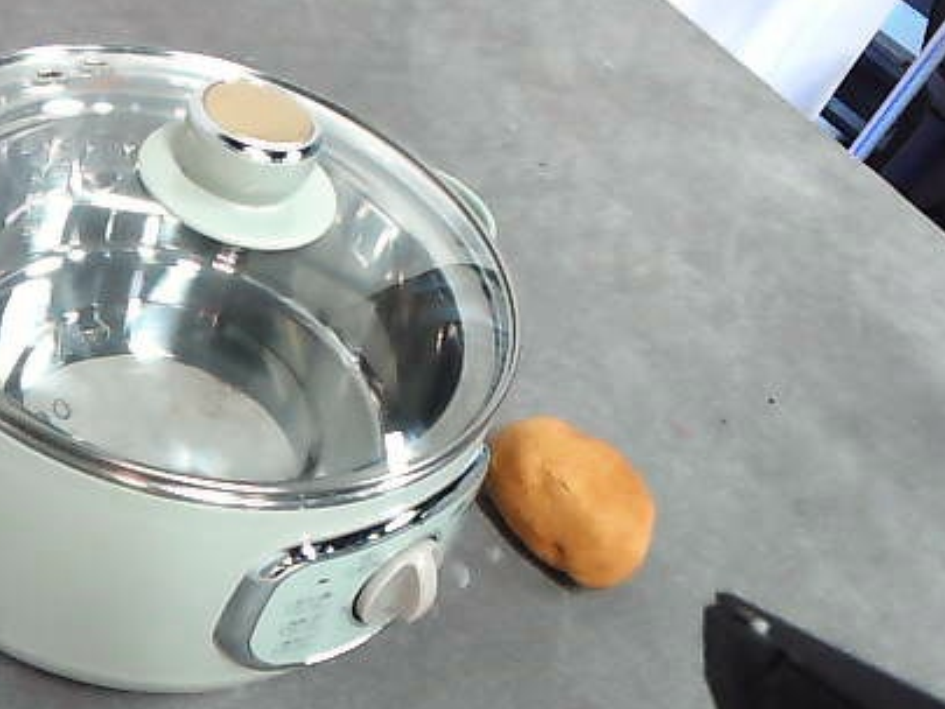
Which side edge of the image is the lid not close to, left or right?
Right.
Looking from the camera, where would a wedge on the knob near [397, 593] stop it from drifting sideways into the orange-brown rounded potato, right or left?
Right.
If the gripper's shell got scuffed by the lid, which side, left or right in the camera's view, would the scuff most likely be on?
Left.
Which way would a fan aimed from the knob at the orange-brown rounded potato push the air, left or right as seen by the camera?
Right.
